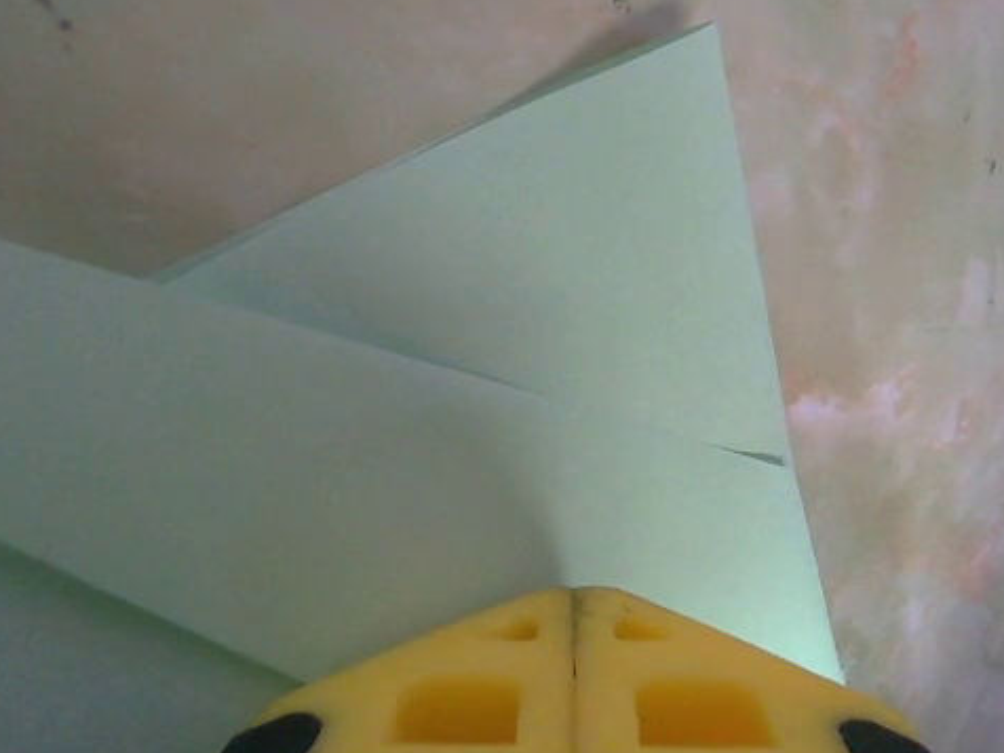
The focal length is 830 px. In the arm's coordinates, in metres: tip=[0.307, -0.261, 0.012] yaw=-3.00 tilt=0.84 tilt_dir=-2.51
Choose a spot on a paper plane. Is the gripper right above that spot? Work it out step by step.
Paper plane: pixel (524, 342)
Where the gripper would land: (571, 577)
Error right in the image ≈ -0.007 m
Error up in the image ≈ 0.028 m
Image right, in the arm's axes = (cos(yaw), sin(yaw)) = (cos(-3.00), sin(-3.00)) = (-0.990, -0.141)
Image up, in the arm's axes = (-sin(yaw), cos(yaw)) = (0.141, -0.990)
Move = error right · image right + error up · image up = -0.007 · (-0.990, -0.141) + 0.028 · (0.141, -0.990) = (0.011, -0.027) m
New position = tip + move = (0.307, -0.261) + (0.011, -0.027) = (0.318, -0.288) m
Distance to move = √(0.011² + (-0.027)²) = 0.029 m
Lined up (within 0.02 m)? 0.029 ≥ 0.02, so no
